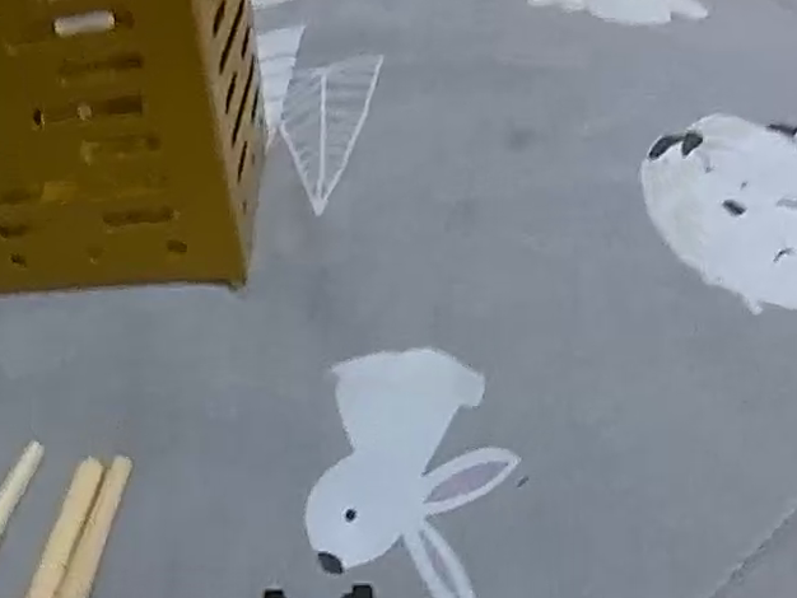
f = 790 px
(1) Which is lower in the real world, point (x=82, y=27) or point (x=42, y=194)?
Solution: point (x=42, y=194)
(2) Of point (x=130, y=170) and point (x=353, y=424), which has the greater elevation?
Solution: point (x=130, y=170)
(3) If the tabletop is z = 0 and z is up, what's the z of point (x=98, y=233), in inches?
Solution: 0.6
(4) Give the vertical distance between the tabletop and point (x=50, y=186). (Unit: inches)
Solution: 1.2
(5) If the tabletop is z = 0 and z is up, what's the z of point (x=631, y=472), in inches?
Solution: 0.0
